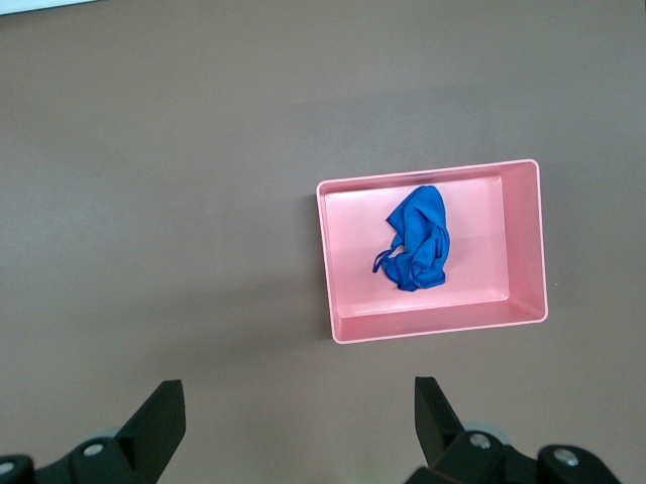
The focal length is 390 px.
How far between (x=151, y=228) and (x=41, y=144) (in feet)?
0.75

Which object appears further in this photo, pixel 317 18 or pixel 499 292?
pixel 499 292

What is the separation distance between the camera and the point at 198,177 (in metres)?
0.65

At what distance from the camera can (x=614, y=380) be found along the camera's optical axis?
0.68 m

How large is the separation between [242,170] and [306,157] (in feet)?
0.35

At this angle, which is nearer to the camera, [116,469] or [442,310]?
[116,469]

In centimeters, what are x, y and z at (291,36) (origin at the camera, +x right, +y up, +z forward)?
(-5.5, 33.5, 62.8)

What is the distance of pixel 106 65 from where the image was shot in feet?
2.08

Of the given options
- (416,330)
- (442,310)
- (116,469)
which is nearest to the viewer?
(116,469)

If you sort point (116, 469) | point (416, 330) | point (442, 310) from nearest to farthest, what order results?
1. point (116, 469)
2. point (416, 330)
3. point (442, 310)

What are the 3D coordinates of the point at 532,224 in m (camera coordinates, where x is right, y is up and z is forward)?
(0.312, 0.029, 0.585)

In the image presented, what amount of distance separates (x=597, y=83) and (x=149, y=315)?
84.5 centimetres

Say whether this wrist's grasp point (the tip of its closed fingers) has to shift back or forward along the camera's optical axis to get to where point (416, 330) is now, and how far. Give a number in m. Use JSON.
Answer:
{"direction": "forward", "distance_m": 0.431}

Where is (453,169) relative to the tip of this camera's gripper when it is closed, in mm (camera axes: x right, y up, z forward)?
(196, 166, 400)

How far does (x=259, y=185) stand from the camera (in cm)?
65.2

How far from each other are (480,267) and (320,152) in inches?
13.16

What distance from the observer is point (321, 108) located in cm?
63.9

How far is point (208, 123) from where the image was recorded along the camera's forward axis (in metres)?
0.64

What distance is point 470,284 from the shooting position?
26.28 inches

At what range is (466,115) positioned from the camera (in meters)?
0.64

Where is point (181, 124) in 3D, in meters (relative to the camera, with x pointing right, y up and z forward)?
(-0.239, 0.197, 0.643)

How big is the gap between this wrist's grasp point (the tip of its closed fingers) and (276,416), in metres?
0.59

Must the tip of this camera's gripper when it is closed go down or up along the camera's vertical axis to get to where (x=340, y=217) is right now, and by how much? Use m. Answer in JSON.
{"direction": "up", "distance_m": 0.104}

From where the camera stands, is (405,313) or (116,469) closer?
(116,469)

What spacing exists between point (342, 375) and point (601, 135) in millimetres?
595

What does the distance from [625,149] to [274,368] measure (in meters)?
0.70

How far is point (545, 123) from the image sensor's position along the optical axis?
64.0 cm
